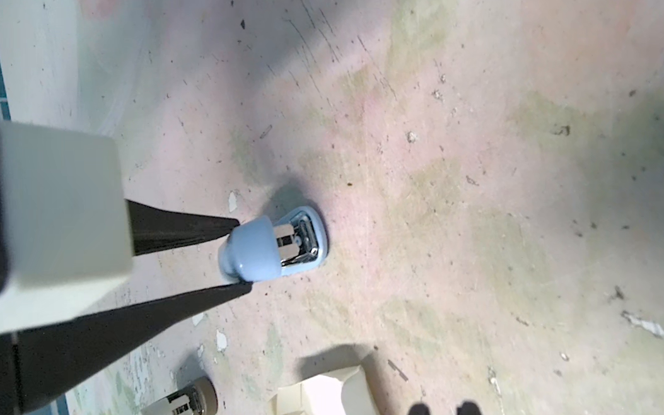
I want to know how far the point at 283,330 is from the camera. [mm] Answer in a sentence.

In this image, the depth of the point at 283,330 is roughly 255 millimeters.

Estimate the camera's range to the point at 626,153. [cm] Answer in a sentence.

The camera sees the point at 626,153 at a depth of 10 centimeters.

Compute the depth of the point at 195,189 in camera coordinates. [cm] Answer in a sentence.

From where the picture was taken, the point at 195,189 is about 32 centimeters away.

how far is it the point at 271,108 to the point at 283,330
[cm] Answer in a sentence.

A string stretched from the point at 271,108 to the point at 283,330 would measure 11 centimeters.

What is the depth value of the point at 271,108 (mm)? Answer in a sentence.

The depth of the point at 271,108 is 235 millimeters.

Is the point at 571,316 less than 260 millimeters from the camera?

Yes

